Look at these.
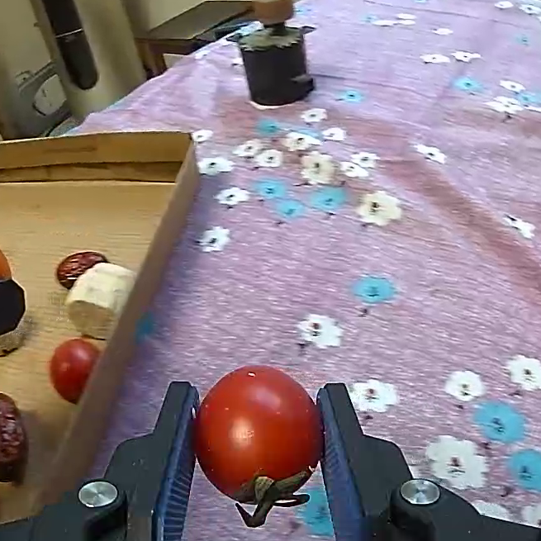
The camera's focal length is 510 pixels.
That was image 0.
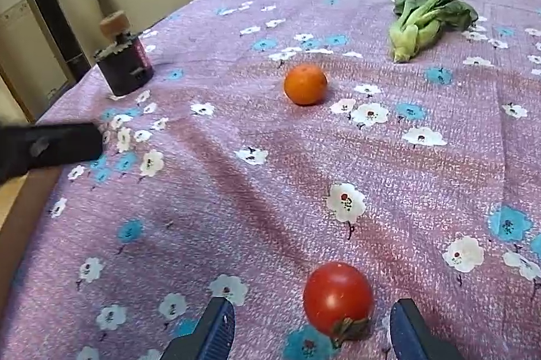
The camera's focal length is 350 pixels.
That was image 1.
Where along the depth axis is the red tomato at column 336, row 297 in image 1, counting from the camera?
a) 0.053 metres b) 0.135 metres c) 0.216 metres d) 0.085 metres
b
